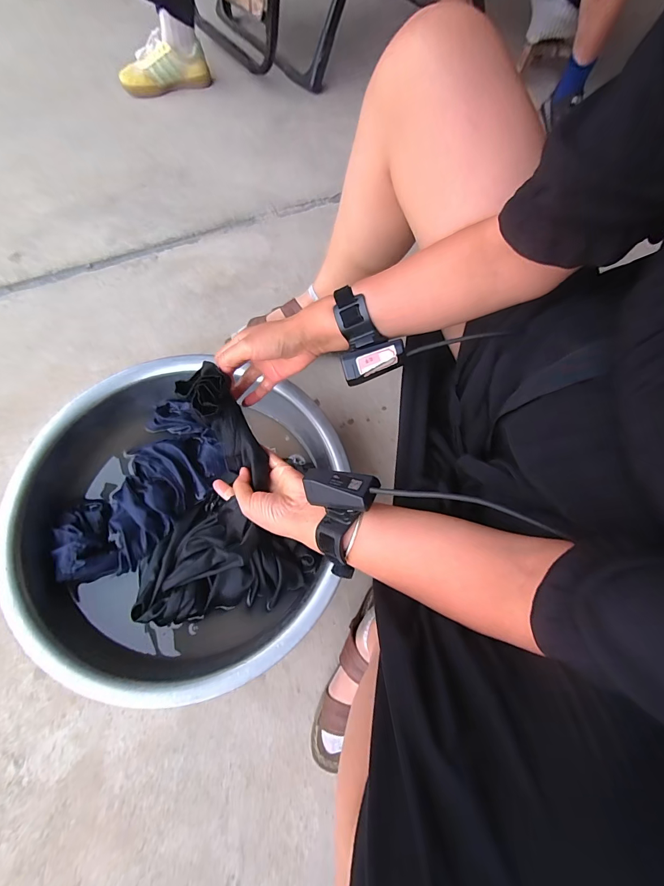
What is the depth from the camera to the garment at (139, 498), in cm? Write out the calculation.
Edge pixels: (206, 424), (68, 586)
True size across the line of sight ≈ 31.8 cm
Size in the image = sqrt((206 - 68)^2 + (586 - 424)^2) = 213 px
Focal length ≈ 370 px
Depth = focal length * true size / size in the image = 370 * 31.8 / 213 = 55.2 cm
